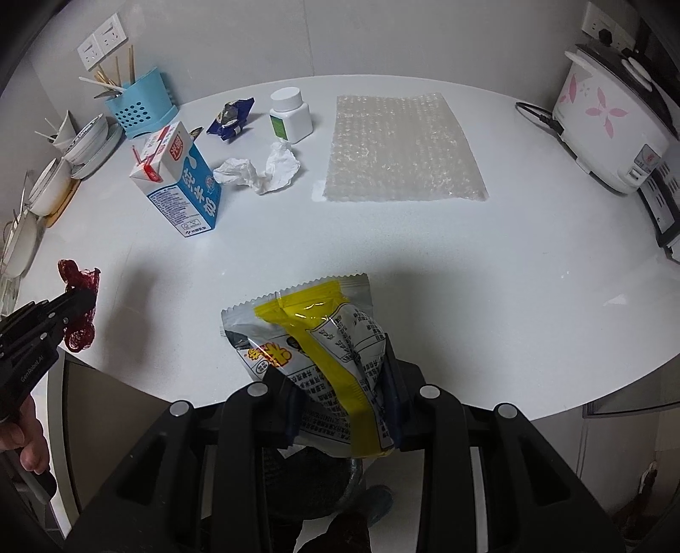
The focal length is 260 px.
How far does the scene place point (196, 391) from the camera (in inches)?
7.42

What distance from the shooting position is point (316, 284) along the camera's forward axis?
12.1 centimetres

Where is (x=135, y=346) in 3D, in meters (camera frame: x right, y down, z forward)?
(-0.225, 0.074, 0.205)

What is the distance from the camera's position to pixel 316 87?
0.376 metres

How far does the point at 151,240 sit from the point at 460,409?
34.9 centimetres

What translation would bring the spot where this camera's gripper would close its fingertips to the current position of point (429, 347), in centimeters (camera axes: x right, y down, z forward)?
(6.5, 2.0, 6.7)

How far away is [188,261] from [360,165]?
0.711ft

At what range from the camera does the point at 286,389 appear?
8.0cm

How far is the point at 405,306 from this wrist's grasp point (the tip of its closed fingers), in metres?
0.096

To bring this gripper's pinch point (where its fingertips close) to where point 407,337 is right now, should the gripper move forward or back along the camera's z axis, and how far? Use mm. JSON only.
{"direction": "forward", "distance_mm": 72}

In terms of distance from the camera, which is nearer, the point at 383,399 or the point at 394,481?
the point at 383,399

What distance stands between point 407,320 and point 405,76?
459 millimetres

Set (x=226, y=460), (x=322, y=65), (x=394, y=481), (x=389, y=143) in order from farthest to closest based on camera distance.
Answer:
1. (x=394, y=481)
2. (x=322, y=65)
3. (x=389, y=143)
4. (x=226, y=460)

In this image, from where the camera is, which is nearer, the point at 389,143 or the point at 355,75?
the point at 389,143

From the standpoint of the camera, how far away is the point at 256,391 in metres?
0.074

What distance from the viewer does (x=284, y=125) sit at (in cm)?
27.6

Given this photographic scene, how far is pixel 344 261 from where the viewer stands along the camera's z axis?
23.1cm

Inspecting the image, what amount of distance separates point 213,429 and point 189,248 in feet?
0.791

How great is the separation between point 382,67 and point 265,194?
353mm

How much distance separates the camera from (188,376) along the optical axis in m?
0.194

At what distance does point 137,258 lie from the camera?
250 mm

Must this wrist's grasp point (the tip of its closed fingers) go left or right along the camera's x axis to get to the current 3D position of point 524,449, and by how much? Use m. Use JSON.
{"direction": "right", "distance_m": 0.048}

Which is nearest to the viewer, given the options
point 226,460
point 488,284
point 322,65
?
point 226,460

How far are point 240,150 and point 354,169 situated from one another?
0.168 m

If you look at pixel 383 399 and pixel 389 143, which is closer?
pixel 383 399

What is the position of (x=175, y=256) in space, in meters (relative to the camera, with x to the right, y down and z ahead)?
(-0.189, -0.023, 0.246)

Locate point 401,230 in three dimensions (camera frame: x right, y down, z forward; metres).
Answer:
(0.052, -0.044, 0.242)
